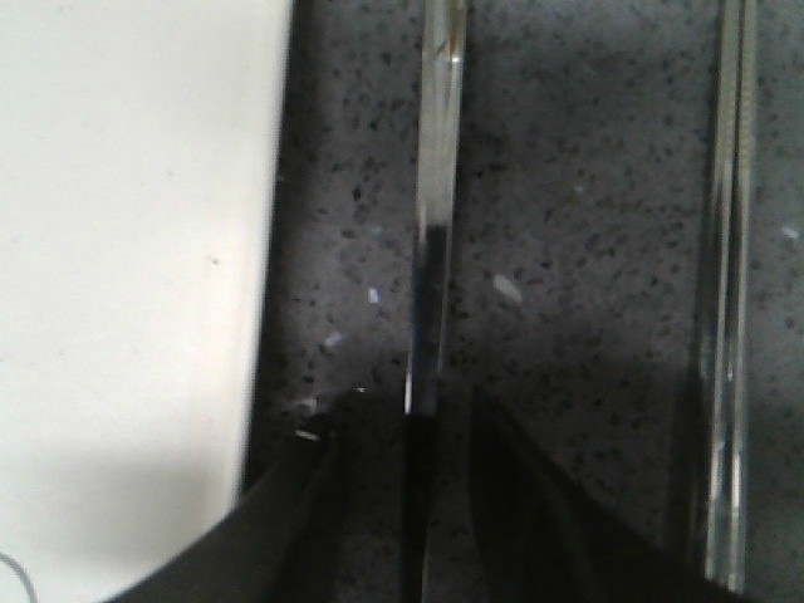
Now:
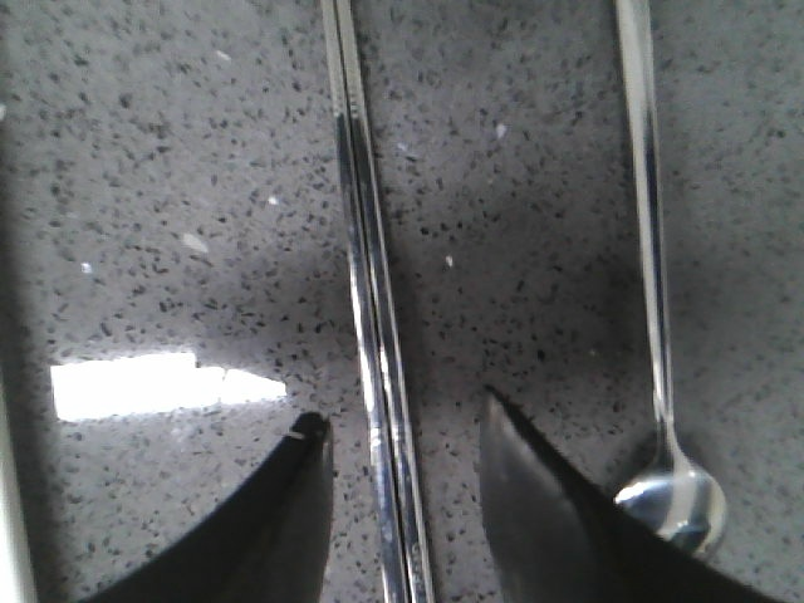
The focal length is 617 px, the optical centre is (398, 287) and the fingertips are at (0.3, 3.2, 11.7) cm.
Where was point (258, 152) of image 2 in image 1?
[607, 190]
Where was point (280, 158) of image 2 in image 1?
[632, 204]
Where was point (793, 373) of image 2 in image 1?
out of view
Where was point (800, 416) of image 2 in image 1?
out of view
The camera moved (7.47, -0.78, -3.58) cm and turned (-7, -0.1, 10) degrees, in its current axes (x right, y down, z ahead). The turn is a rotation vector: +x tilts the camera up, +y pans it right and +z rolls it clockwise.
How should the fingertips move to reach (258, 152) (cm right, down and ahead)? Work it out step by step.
Match in image 1: (607, 190)
Lens distortion: small
Corrected for the turn = (607, 190) rotated by (7, 0.1, -10) degrees = (587, 75)
Shift in x = 587 - 258 = 329 px
Pixels from centre = 587 - 398 = 189 px
Depth = (focal length · move right - pixels from centre · move ahead) / shift = (617 · 7.47 - 189 · (-3.58)) / 329 = (4608.99 - (-676.62)) / 329 = 5285.61 / 329 = 16.1 cm
Right of the camera = (x - centre x) · depth / focal length = (258 - 398) · 16.1 / 617 = -3.7 cm
Down from the camera = (y - centre y) · depth / focal length = (152 - 287) · 16.1 / 617 = -3.5 cm
From the fingertips = (right, down, depth) - fingertips = (-3.7, -3.5, 16.1) - (0.3, 3.2, 11.7) = (-4.0, -6.7, 4.4) cm
Would the fingertips close on that exact spot? no
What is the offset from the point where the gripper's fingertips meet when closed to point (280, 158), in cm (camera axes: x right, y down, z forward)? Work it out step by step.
Match in image 1: (632, 204)
Lens distortion: small
Corrected for the turn = (632, 204) rotated by (7, 0.1, -10) degrees = (615, 85)
Shift in x = 615 - 280 = 335 px
Pixels from centre = 615 - 398 = 217 px
Depth = (focal length · move right - pixels from centre · move ahead) / shift = (617 · 7.47 - 217 · (-3.58)) / 335 = (4608.99 - (-776.86)) / 335 = 5385.85 / 335 = 16.1 cm
Right of the camera = (x - centre x) · depth / focal length = (280 - 398) · 16.1 / 617 = -3.1 cm
Down from the camera = (y - centre y) · depth / focal length = (158 - 287) · 16.1 / 617 = -3.4 cm
From the fingertips = (right, down, depth) - fingertips = (-3.1, -3.4, 16.1) - (0.3, 3.2, 11.7) = (-3.4, -6.6, 4.4) cm
Would the fingertips close on that exact spot? no
